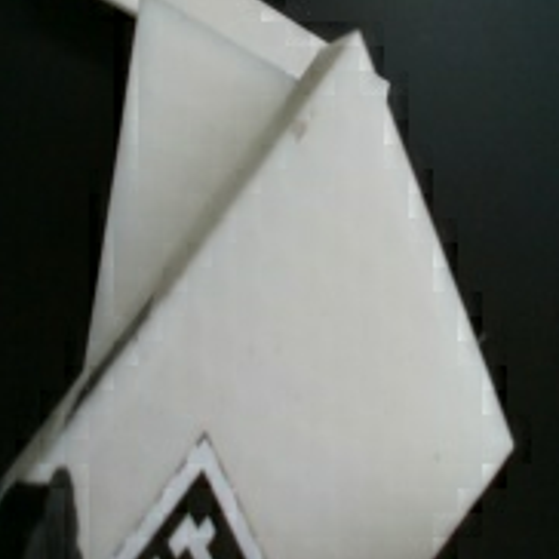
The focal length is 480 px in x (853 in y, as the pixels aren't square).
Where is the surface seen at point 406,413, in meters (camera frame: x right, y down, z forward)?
(0.024, 0.014, 0.092)

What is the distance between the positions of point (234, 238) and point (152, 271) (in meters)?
0.037

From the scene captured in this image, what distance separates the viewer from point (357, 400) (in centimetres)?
9.1

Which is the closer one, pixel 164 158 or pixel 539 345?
pixel 164 158

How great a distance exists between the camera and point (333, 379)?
0.090 m

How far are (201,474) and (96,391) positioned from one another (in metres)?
0.020

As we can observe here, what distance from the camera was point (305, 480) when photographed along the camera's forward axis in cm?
9.1

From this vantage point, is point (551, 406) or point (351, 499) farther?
point (551, 406)

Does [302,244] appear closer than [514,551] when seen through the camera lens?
Yes

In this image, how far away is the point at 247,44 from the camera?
214 mm

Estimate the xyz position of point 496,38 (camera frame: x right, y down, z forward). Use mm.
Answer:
(118, -74, 261)

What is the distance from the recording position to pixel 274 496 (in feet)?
0.299

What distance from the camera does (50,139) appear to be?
0.234 metres

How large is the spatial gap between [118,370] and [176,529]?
20 millimetres

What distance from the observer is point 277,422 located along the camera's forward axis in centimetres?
9.0

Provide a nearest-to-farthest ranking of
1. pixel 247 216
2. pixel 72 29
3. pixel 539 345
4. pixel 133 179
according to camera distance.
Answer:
pixel 247 216, pixel 133 179, pixel 72 29, pixel 539 345

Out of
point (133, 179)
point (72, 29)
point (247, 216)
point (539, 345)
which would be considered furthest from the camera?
point (539, 345)

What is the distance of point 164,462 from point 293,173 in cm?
3.7

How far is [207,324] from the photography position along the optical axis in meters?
0.086

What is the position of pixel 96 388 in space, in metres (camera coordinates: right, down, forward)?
(-0.032, 0.011, 0.086)

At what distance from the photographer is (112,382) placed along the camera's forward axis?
8.6 centimetres

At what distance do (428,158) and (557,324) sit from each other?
0.101 metres

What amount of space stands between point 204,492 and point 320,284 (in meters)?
0.030
